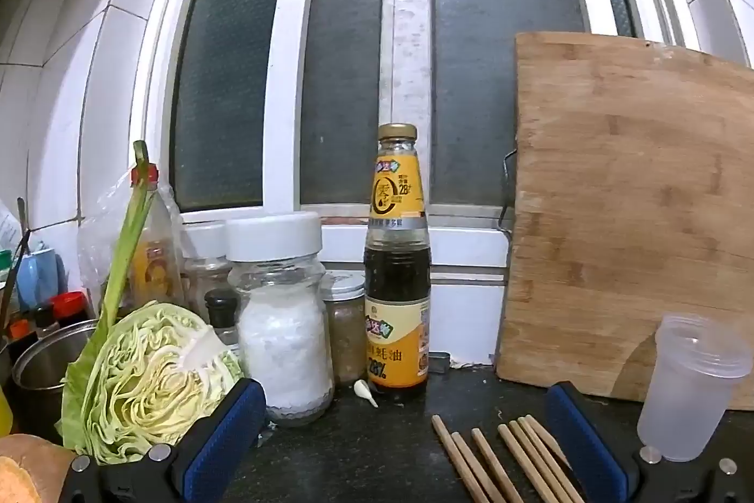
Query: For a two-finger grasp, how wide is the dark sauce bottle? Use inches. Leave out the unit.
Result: 2.2
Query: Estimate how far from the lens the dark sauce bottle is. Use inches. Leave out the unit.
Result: 10.4
